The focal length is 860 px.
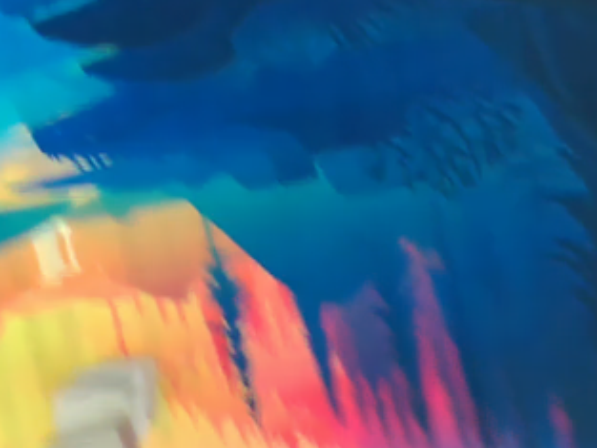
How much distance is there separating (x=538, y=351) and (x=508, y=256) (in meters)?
0.052

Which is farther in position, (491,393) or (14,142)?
(491,393)

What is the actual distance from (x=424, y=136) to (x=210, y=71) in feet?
0.369

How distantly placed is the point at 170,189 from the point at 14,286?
0.315 ft

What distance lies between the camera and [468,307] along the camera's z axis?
45.5 cm

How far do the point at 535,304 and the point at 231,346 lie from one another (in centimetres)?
15.6

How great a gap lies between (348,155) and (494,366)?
13.3cm

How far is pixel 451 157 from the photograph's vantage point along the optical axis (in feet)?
1.480

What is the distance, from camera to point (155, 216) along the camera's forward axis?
0.438m

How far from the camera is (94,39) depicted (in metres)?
0.432

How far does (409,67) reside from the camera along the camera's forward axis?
17.61 inches

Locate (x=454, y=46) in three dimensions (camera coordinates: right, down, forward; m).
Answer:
(0.077, -0.088, 0.449)

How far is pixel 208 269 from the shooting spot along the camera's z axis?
44.2 cm

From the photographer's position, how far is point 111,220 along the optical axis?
436 mm

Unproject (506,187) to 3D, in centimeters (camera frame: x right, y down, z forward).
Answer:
(10.4, -1.8, 45.4)

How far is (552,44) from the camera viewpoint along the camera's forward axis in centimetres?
45.4

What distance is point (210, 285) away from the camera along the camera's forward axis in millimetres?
442

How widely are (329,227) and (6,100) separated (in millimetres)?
177

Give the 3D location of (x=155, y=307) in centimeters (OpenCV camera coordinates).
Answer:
(-7.4, 4.3, 44.0)
